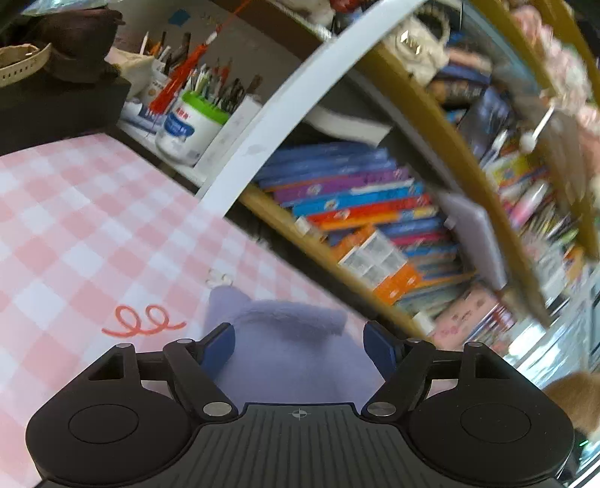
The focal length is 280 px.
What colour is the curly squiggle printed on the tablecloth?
The curly squiggle is red.

Next: the spot at (477, 302) or the spot at (81, 361), which is closer to the camera?
The spot at (81, 361)

The pink checked tablecloth at (75, 210) nearer to the lens than the bookshelf at (356, 210)? Write 1 for yes and 0 for no.
1

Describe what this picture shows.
A black two-fingered gripper is over a table with a checked cloth and a piece of folded fabric, with cluttered shelves of books and other items behind it.

Which of these two is further from the camera: the spot at (272, 207), the spot at (268, 91)?
The spot at (268, 91)

What's the depth to the spot at (499, 167)? No need to be exact.
0.45 m

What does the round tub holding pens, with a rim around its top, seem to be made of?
It seems to be made of plastic.

